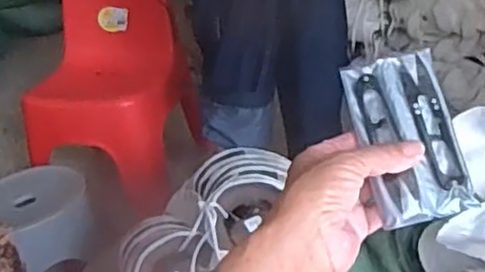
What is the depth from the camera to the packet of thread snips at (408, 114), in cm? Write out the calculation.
Opposite edges: (378, 58), (432, 220)
Real size across the view ~ 12.2 cm
Size in the image = sqrt((432 - 378)**2 + (220 - 58)**2) = 171 px
Focal length ~ 660 px
Depth = focal length * real size / size in the image = 660 * 12.2 / 171 = 47.1 cm
